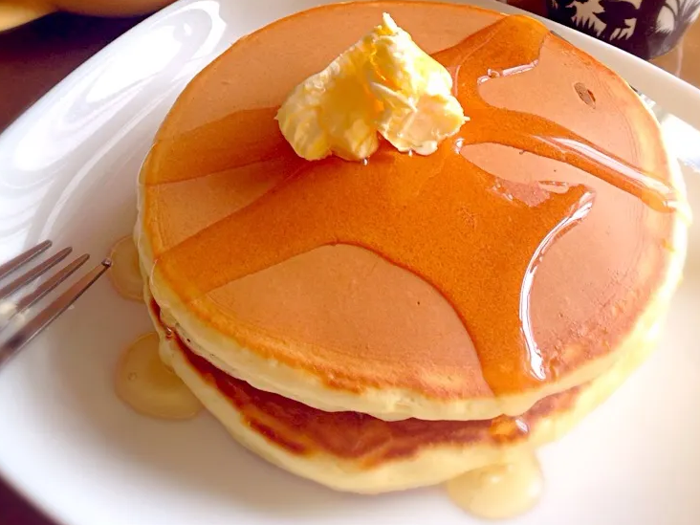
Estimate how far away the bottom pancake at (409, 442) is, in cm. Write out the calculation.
Edge pixels: (147, 310), (643, 356)
Physical size ~ 10.7 cm
Apparent size = sqrt((643 - 147)**2 + (356 - 310)**2) = 498 px
Focal length ~ 1120 px
Distance from the camera = focal length * physical size / apparent size = 1120 * 10.7 / 498 = 24.1 cm
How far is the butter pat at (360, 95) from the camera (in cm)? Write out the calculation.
Edge pixels: (298, 157), (426, 52)
Physical size ~ 3.8 cm
Apparent size = sqrt((426 - 298)**2 + (157 - 52)**2) = 166 px
Distance from the camera = focal length * physical size / apparent size = 1120 * 3.8 / 166 = 25.6 cm
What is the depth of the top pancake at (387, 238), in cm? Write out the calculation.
Edge pixels: (137, 224), (686, 224)
Physical size ~ 12.3 cm
Apparent size = 686 - 137 = 549 px
Distance from the camera = focal length * physical size / apparent size = 1120 * 12.3 / 549 = 25.1 cm
